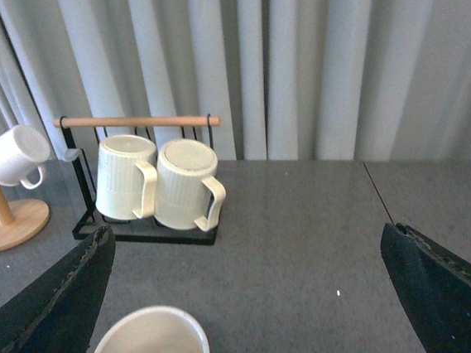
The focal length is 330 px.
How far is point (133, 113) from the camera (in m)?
0.705
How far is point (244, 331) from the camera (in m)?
0.365
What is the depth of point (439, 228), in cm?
48.2
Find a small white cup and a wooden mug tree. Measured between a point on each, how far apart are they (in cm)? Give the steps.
Small white cup: pixel (7, 158), depth ≈ 46.2 cm
Wooden mug tree: pixel (12, 222), depth ≈ 55.3 cm
Offset across the image ≈ 11.8 cm
Depth offset = 55.3 − 46.2 = 9.1 cm
Straight-line distance = √(offset across the image² + depth offset²) = √(11.8² + 9.1²) = 14.9 cm
